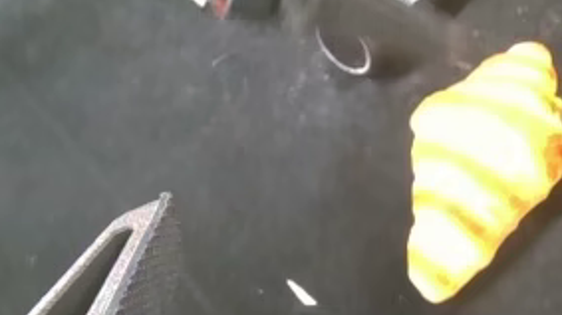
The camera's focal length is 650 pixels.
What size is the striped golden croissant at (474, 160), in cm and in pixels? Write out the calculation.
True size ≈ 12.3 cm
Edges: (409, 237), (553, 68)
Size in pixels = √((553 - 409)² + (237 - 68)²) = 222 px
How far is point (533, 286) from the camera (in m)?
0.335
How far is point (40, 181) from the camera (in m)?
0.440
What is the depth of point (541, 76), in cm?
34.5
